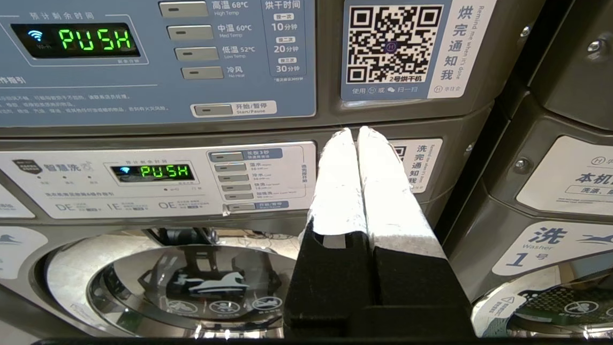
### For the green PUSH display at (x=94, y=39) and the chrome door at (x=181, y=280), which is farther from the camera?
It would be the chrome door.

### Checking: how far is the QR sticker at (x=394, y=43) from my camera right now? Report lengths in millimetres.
The camera is 240 millimetres from the QR sticker at (x=394, y=43).

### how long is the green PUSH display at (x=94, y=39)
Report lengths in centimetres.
Looks like 6.8 centimetres.

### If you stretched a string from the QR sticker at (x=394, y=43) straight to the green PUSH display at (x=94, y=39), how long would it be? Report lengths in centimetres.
Roughly 19.3 centimetres.

